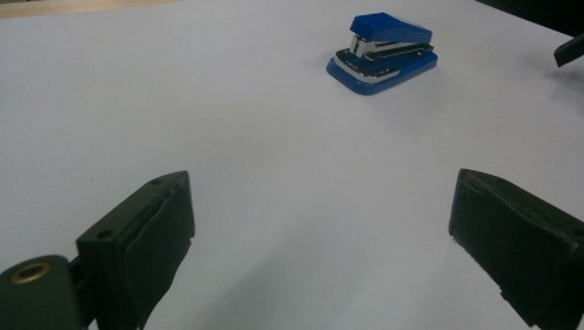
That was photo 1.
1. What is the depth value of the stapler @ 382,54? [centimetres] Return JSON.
{"answer_cm": 27.9}
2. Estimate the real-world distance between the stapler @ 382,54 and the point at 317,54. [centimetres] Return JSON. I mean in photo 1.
{"answer_cm": 6.9}
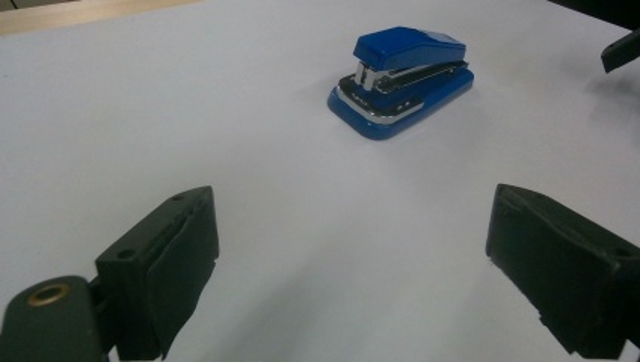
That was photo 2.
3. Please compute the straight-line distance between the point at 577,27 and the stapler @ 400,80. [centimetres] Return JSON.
{"answer_cm": 35.0}
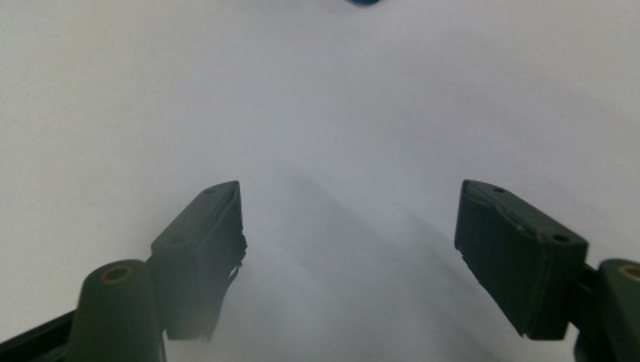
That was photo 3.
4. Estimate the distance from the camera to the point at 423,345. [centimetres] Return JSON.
{"answer_cm": 10.8}
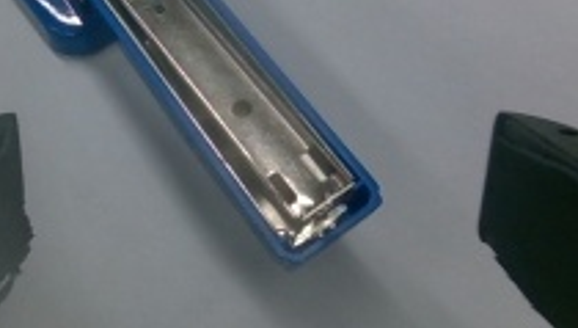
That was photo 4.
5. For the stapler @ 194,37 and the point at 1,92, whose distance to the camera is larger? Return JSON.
{"answer": "point at 1,92"}
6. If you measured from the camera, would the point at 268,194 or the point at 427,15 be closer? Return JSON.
{"answer": "point at 268,194"}
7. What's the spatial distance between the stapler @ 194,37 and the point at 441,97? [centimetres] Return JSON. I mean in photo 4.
{"answer_cm": 7.3}
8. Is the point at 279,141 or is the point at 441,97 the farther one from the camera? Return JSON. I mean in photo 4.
{"answer": "point at 441,97"}
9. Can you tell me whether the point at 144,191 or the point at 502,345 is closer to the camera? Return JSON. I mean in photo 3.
{"answer": "point at 502,345"}
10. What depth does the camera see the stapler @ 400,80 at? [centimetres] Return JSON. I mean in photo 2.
{"answer_cm": 23.1}
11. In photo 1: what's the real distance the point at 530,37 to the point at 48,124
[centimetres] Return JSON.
{"answer_cm": 60.6}
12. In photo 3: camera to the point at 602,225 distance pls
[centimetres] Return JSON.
{"answer_cm": 11.7}
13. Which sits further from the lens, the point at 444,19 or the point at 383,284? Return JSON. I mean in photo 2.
{"answer": "point at 444,19"}
